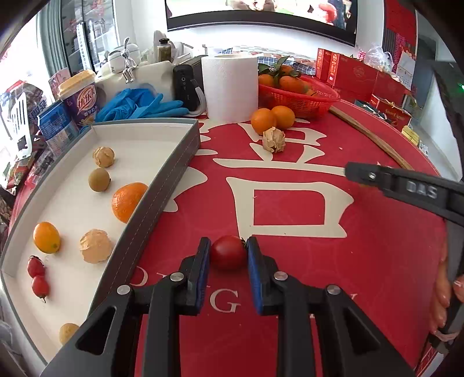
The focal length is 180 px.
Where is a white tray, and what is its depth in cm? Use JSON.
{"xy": [152, 151], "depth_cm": 20.5}
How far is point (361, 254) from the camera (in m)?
0.12
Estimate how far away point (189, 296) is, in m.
0.07
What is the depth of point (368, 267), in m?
0.11
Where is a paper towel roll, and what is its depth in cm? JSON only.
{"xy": [229, 76], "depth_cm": 18.9}
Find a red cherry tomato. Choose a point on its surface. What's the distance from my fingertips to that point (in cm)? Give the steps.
Where the fingertips would meet: pixel (227, 244), depth ≈ 13.1 cm
Red cherry tomato: pixel (228, 254), depth ≈ 10.7 cm
Forward = object depth - fingertip depth = 10.7 - 13.1 = -2.4 cm
Right of the fingertips ≈ 0.1 cm
Down from the fingertips ≈ 0.0 cm
Distance = √(forward² + right² + down²) = √((-2.4)² + 0.1² + 0.0²) = 2.4 cm
